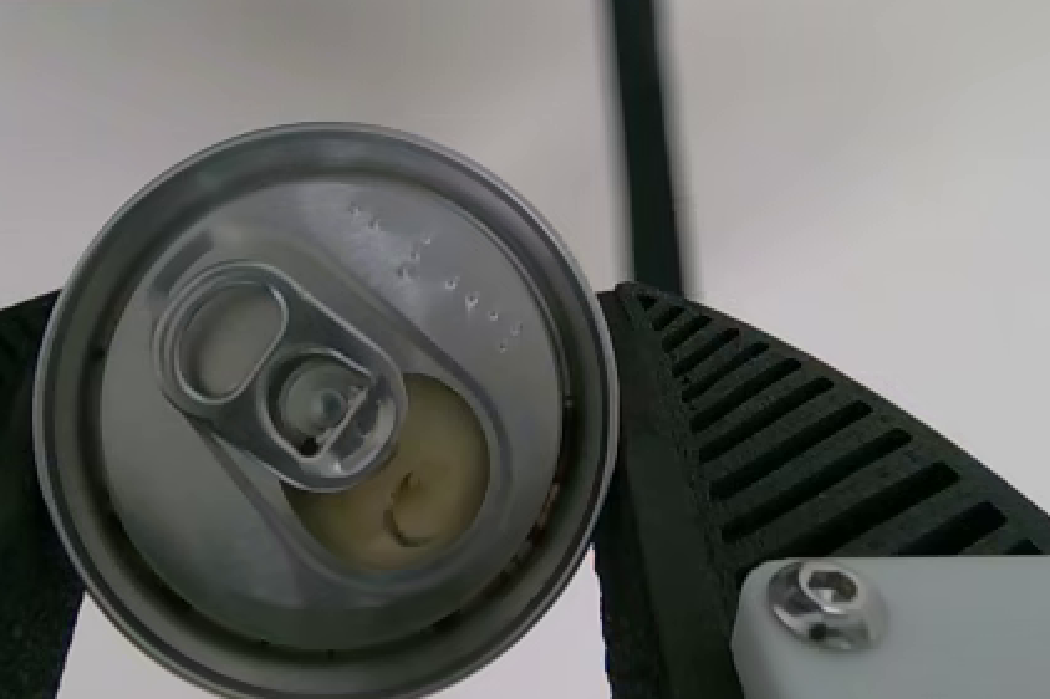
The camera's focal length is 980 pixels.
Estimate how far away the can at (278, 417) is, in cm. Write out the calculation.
Physical size ≈ 5.4 cm
Edges: (36, 417), (615, 417)
Size in the image = 615 − 36 = 579 px
Depth = focal length × physical size / size in the image = 980 × 5.4 / 579 = 9.1 cm
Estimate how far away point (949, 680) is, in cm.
5.9
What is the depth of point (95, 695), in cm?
28.9
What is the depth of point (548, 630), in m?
0.278
